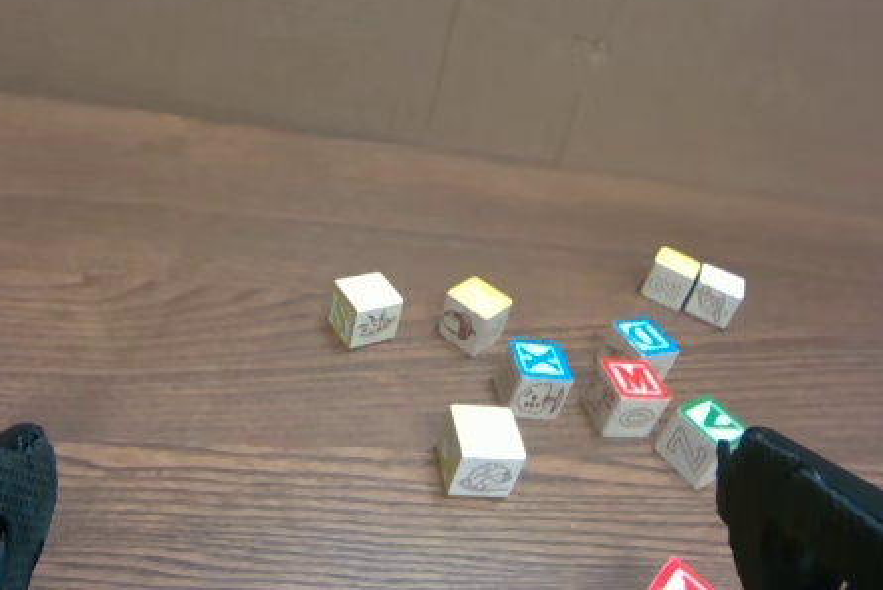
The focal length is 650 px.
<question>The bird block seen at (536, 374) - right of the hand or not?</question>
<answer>yep</answer>
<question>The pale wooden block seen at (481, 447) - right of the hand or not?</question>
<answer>yep</answer>
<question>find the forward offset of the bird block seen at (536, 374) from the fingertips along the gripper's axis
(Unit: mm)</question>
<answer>200 millimetres</answer>
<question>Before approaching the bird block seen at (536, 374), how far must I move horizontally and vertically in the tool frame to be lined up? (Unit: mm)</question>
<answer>right 81 millimetres / down 142 millimetres</answer>
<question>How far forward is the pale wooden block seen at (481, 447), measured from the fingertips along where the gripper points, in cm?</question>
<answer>14.6 centimetres</answer>
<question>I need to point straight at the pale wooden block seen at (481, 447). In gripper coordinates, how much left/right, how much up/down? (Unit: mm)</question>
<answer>right 44 millimetres / down 140 millimetres</answer>
